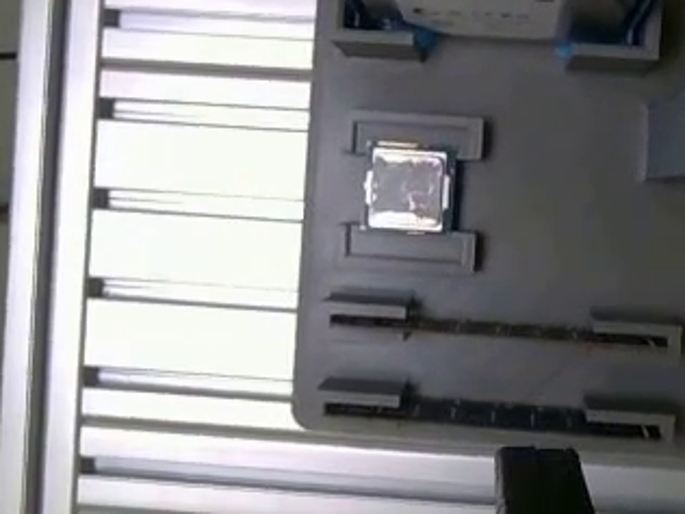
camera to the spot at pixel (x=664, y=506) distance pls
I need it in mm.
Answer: 355 mm or so.
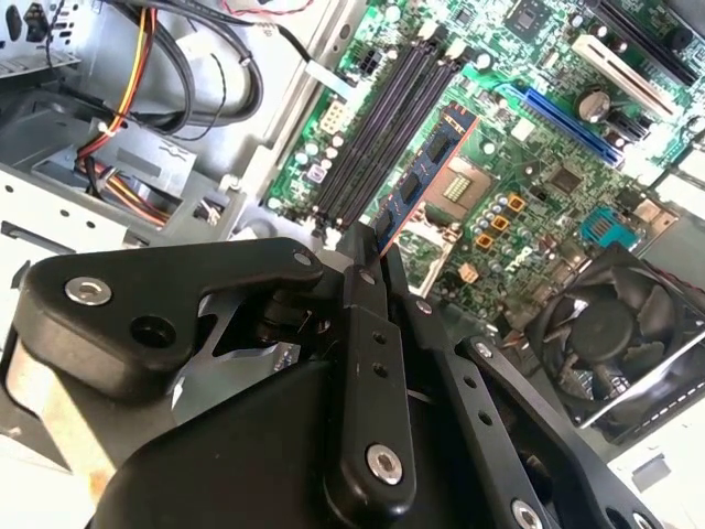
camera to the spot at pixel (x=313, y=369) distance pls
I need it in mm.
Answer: 84 mm or so.
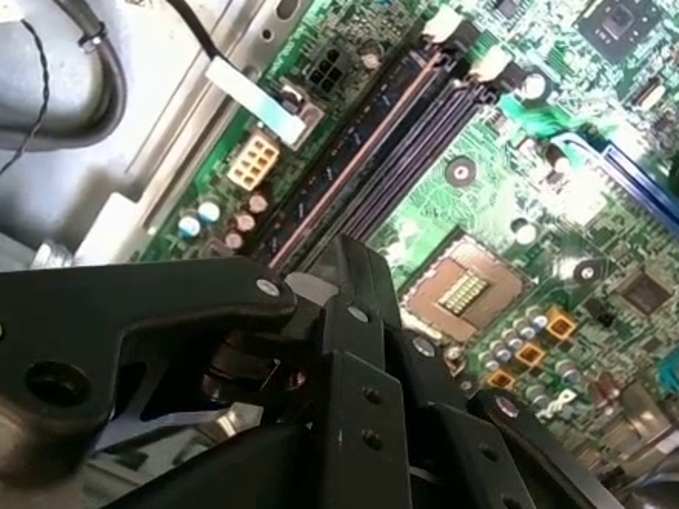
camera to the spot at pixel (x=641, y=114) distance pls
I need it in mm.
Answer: 231 mm or so.
